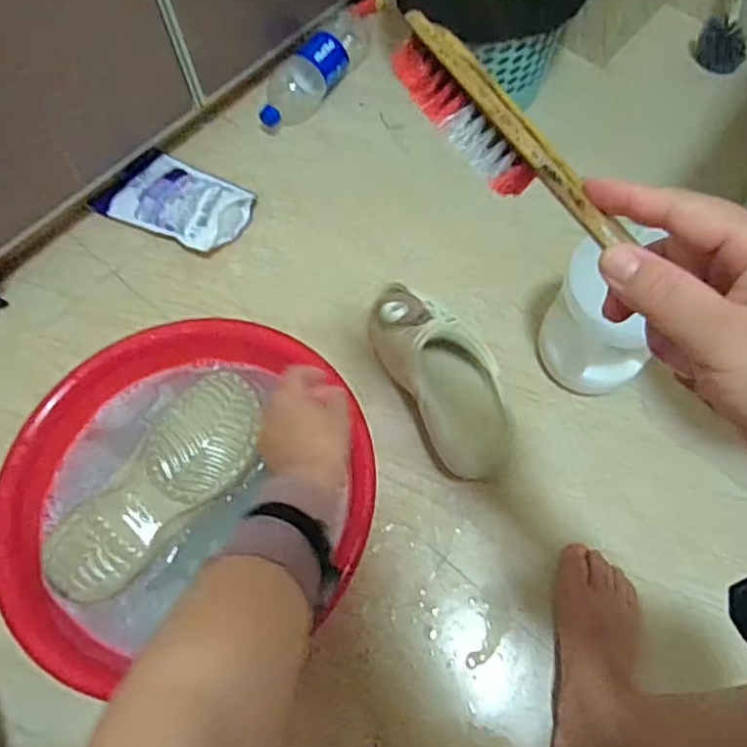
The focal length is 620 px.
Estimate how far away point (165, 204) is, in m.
0.872
